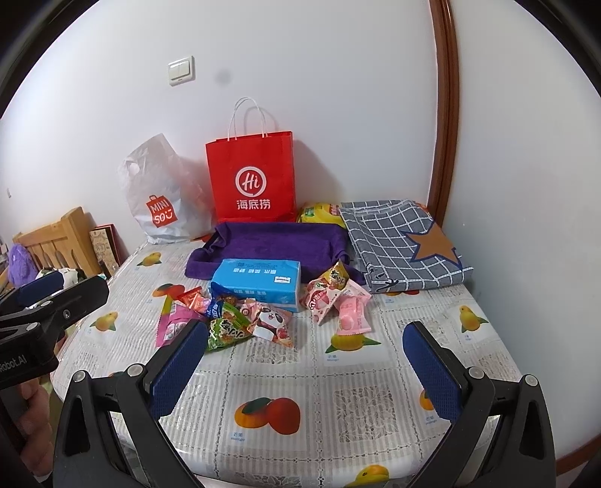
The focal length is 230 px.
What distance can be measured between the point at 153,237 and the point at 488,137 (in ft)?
3.248

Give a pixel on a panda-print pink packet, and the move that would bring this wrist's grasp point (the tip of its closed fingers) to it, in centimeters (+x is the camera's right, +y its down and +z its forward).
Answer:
(271,323), offset (-4.9, 5.7, 18.0)

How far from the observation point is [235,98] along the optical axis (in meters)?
0.528

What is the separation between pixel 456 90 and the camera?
438 millimetres

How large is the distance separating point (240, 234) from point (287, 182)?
196 mm

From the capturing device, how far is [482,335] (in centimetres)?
31.0

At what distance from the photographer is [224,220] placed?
2.088 feet

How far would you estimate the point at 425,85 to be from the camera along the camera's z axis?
0.490 meters

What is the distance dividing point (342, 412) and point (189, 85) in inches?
33.10

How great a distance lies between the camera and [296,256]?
53.9 cm

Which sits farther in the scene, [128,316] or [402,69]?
[402,69]

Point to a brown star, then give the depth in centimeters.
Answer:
[433, 244], 50.8 centimeters

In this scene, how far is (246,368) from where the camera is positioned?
0.293 m

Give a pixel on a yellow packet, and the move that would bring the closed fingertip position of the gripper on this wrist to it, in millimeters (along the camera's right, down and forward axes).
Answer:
(319, 212), offset (40, -158, 522)

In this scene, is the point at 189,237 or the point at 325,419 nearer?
the point at 325,419

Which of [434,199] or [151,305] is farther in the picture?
[434,199]

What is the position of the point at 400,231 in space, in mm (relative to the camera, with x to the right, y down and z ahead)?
(254, -63, 578)

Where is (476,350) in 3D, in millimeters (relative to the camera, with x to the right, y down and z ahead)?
(288, 160, 286)

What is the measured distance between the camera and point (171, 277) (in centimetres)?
47.7

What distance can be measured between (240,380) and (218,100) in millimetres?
689
